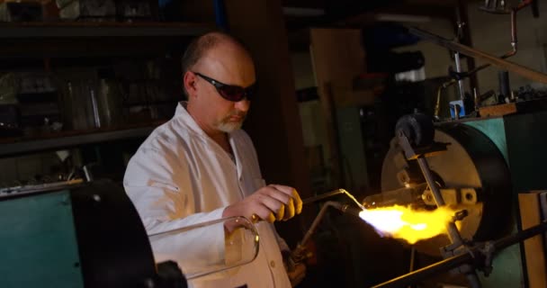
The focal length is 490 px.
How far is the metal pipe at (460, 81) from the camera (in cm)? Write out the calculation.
Endpoints: (456, 52), (462, 100)
True size ≈ 12.6 cm
Size in pixels = √((462 − 456)² + (100 − 52)²) = 48 px
Depth = focal length × true size / size in pixels = 490 × 12.6 / 48 = 128.6 cm
